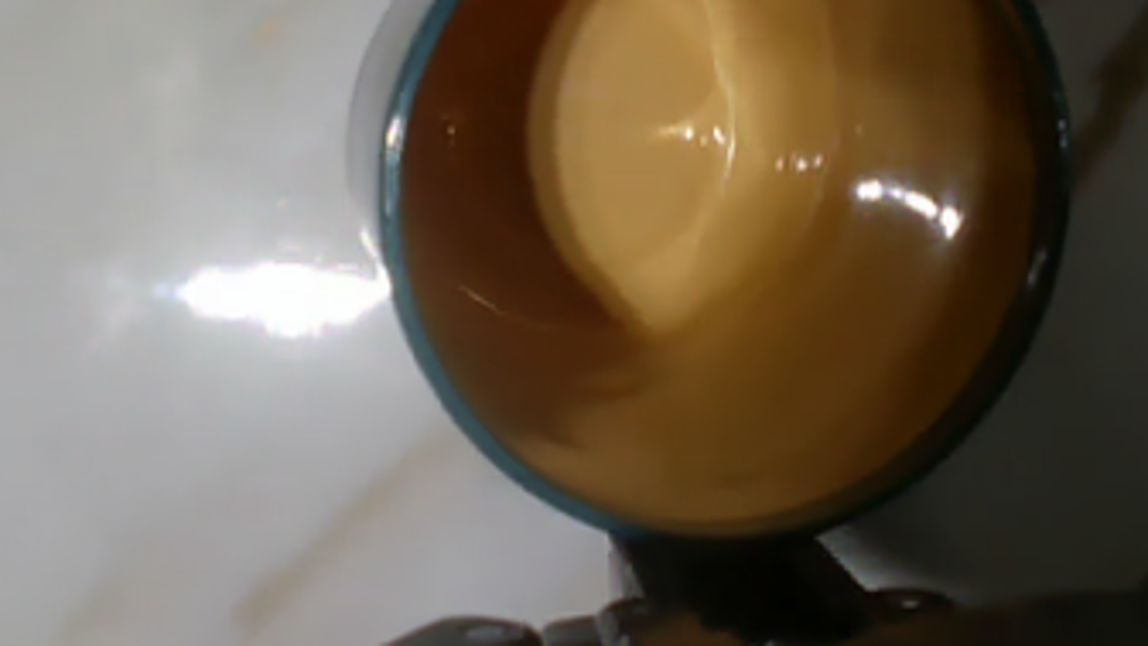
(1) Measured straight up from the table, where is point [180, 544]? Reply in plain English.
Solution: It's 0.0 cm up.
